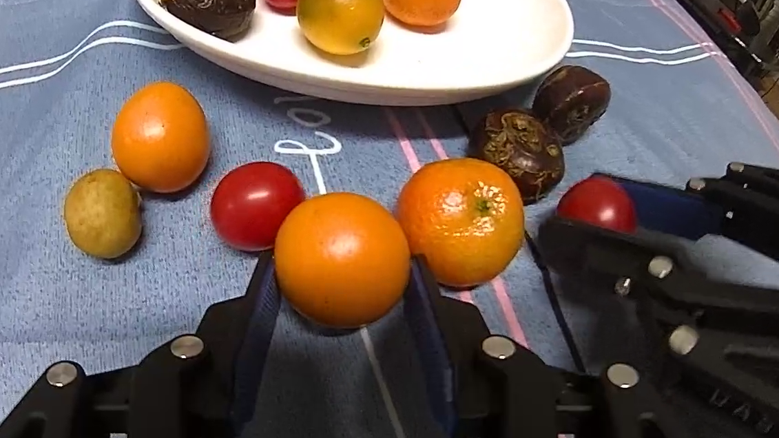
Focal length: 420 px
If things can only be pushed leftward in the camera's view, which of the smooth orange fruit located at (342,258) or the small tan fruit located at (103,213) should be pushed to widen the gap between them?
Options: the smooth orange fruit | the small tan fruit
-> the small tan fruit
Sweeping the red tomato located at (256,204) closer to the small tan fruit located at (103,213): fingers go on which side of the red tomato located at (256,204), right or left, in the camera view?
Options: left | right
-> right
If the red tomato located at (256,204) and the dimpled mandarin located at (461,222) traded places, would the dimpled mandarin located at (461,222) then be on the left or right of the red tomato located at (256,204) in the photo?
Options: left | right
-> left
